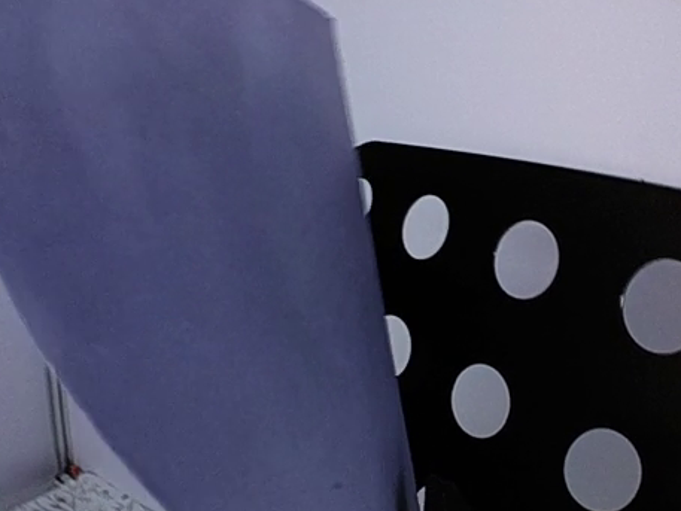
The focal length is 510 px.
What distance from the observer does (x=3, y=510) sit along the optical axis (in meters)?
0.736

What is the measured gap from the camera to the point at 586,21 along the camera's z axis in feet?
1.442

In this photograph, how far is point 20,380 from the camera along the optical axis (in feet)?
2.685

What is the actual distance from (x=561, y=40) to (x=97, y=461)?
1057 mm

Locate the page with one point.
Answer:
(194, 277)

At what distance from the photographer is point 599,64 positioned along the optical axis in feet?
1.452

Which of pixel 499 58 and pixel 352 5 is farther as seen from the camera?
pixel 352 5

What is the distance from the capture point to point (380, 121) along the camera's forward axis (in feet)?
1.792

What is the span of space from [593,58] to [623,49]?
0.034m

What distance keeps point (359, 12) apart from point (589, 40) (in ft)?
0.840

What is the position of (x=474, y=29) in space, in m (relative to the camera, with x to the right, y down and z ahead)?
(0.140, -0.240, 0.488)

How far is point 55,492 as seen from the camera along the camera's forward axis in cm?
81.6

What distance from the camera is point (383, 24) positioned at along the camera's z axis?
0.526m

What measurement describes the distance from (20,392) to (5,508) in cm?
23.3

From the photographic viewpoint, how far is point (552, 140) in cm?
47.7

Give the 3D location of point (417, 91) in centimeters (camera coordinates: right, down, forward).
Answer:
(8.2, -17.7, 52.4)

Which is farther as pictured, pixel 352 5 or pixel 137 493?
pixel 137 493

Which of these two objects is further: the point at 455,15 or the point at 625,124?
the point at 455,15
